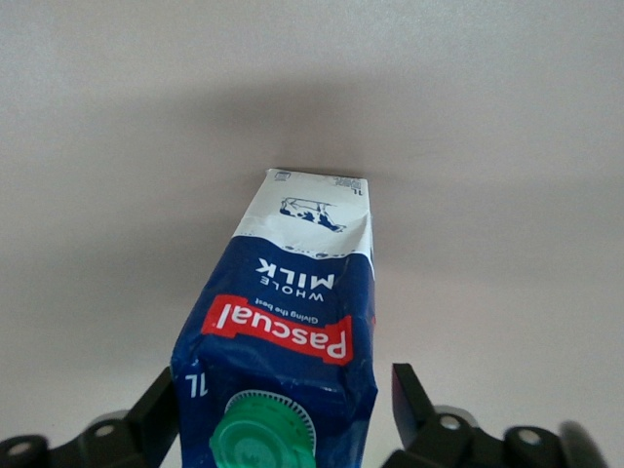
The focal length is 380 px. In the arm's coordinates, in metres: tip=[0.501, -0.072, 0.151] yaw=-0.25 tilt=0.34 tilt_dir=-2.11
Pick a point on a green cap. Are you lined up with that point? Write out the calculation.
Green cap: pixel (262, 438)
Where the gripper would land: (317, 229)
Gap right in the image ≈ -0.002 m
Gap up in the image ≈ 0.014 m (as if seen from straight overhead; perspective puts the point's pixel below the landing spot)
Image right, in the arm's axes = (cos(yaw), sin(yaw)) = (cos(-0.25), sin(-0.25)) = (0.969, -0.247)
Image up, in the arm's axes = (-sin(yaw), cos(yaw)) = (0.247, 0.969)
Move = gap right * image right + gap up * image up = -0.002 * (0.969, -0.247) + 0.014 * (0.247, 0.969) = (0.002, 0.014) m
New position = tip + move = (0.501, -0.072) + (0.002, 0.014) = (0.503, -0.058) m
Distance to move = sqrt(0.002^2 + 0.014^2) = 0.014 m
Lined up (within 0.02 m)? 0.014 < 0.02, so yes
